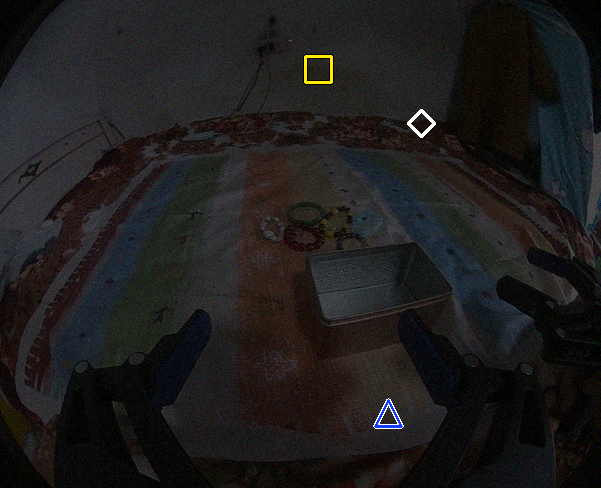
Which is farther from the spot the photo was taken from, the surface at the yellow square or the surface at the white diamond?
The surface at the white diamond.
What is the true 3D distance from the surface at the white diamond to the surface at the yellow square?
0.639 metres.
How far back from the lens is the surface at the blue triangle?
0.165 metres.
